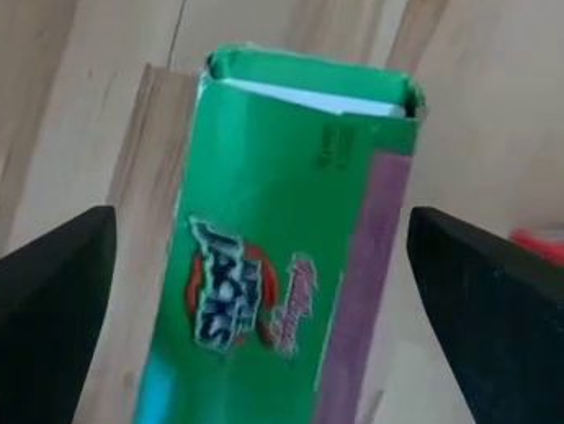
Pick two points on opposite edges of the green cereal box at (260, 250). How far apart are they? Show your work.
Actual size ~ 3.4 cm
Endpoints: (174, 233), (379, 274)
Apparent size = sqrt((379 - 174)**2 + (274 - 233)**2) = 209 px
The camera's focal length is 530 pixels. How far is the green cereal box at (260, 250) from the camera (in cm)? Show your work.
Depth = focal length * actual size / apparent size = 530 * 3.4 / 209 = 8.6 cm
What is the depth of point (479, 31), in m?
0.204
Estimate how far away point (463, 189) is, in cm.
21.1
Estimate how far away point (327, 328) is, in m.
0.085
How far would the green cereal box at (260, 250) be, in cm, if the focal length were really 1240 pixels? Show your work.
Depth = focal length * actual size / apparent size = 1240 * 3.4 / 209 = 20.2 cm
